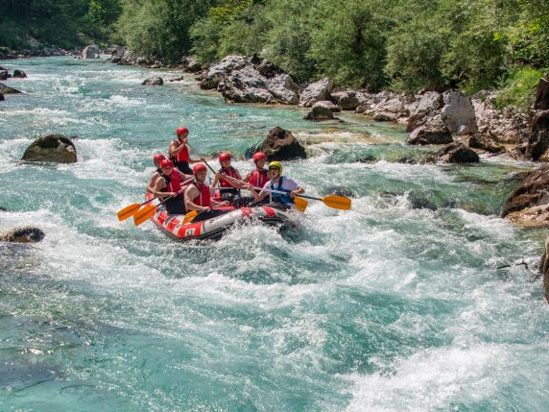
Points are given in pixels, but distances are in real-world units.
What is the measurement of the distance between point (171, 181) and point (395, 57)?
12391 millimetres

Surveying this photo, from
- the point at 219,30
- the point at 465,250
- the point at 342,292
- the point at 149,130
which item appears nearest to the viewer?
the point at 342,292

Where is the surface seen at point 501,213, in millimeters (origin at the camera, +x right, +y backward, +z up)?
(3434, -10288, -116)

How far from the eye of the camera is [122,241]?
30.1 feet

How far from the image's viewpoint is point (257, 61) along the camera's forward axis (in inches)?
1074

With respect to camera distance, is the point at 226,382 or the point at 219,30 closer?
the point at 226,382

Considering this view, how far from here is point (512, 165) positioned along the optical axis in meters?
13.4

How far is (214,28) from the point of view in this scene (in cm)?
3566

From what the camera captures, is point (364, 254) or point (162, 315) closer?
point (162, 315)

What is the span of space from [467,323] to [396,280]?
4.20ft

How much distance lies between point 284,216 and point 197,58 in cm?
2984

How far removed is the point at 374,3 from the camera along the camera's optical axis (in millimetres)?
23188

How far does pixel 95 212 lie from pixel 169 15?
107ft

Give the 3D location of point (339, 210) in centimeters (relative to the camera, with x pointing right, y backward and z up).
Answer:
(103, -1082, -8)

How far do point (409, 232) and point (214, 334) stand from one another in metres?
4.10

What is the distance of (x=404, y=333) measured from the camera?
636cm

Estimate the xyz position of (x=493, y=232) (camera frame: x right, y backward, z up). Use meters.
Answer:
(3.04, -9.43, -0.37)

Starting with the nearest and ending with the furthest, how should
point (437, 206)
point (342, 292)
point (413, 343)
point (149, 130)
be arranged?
point (413, 343) → point (342, 292) → point (437, 206) → point (149, 130)

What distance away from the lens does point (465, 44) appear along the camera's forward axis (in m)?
18.7

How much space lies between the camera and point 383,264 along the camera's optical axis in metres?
8.26

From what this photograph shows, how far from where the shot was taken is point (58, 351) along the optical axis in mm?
5834

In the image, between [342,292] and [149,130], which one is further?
[149,130]

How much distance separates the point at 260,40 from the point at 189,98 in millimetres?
7622
